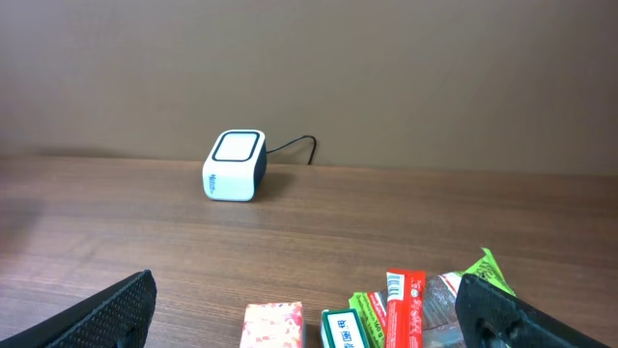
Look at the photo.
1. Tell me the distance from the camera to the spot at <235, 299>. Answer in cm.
About 33.5 cm.
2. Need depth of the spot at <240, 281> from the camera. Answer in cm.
About 35.6 cm.
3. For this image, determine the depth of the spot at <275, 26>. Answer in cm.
About 54.9 cm.
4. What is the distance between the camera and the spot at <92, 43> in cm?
About 63.1 cm.
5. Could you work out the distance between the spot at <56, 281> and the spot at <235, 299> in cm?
About 22.5 cm.
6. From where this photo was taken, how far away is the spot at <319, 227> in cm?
About 44.5 cm.
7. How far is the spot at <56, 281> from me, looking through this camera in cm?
About 37.0 cm.
